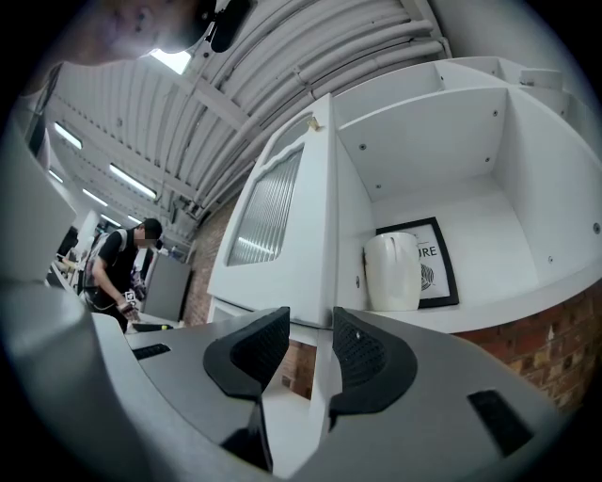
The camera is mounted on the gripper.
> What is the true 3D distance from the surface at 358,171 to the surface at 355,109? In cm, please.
29.3 cm
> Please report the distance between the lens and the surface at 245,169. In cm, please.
140.2 cm
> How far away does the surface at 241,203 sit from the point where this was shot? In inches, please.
13.2 in
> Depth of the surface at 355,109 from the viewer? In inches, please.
14.9 in
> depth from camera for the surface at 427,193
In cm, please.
29.9 cm
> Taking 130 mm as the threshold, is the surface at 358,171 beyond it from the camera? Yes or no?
yes
